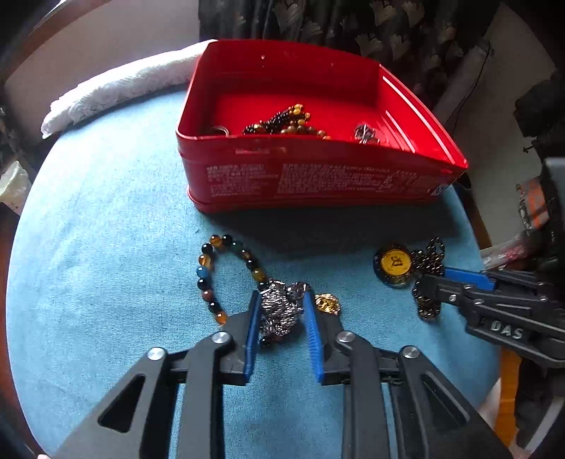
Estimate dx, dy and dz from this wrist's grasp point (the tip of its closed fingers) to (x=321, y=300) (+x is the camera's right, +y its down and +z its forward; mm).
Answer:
(26, 4, 4)

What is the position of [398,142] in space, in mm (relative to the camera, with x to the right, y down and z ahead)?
(156, -132, 241)

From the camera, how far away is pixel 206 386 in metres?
0.051

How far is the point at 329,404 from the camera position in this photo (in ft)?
0.360

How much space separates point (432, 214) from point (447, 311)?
0.106 m

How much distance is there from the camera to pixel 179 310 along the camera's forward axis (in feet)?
0.399

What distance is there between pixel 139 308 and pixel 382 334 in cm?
17.0

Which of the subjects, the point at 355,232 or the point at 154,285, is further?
the point at 355,232

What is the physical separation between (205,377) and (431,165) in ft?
0.637

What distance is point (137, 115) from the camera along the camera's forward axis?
0.190 m

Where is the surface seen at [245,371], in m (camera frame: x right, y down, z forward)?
(-0.013, 0.046, 0.066)

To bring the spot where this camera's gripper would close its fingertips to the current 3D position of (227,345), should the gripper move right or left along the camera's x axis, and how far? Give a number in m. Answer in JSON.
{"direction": "left", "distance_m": 0.021}

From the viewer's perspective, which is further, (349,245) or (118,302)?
(349,245)

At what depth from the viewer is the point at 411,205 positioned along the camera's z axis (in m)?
0.194

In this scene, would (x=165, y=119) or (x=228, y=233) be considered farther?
(x=165, y=119)

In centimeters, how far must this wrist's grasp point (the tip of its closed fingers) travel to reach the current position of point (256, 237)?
4.6

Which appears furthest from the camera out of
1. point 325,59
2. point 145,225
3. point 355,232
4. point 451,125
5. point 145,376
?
point 451,125

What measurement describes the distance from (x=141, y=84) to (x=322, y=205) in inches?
11.56

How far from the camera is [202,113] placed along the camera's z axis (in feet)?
0.584

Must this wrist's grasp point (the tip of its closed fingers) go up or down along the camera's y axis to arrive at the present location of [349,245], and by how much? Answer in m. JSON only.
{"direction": "up", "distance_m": 0.031}

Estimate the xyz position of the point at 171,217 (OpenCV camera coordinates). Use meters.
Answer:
(-0.083, -0.017, 0.146)

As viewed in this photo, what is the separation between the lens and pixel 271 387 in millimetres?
111

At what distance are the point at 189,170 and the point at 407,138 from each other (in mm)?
263

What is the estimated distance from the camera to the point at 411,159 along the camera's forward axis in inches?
5.05

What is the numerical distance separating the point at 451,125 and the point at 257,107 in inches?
42.91

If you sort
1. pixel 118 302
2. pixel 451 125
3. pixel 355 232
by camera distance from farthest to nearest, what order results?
pixel 451 125 > pixel 355 232 > pixel 118 302

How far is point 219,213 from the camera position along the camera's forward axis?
15.4cm
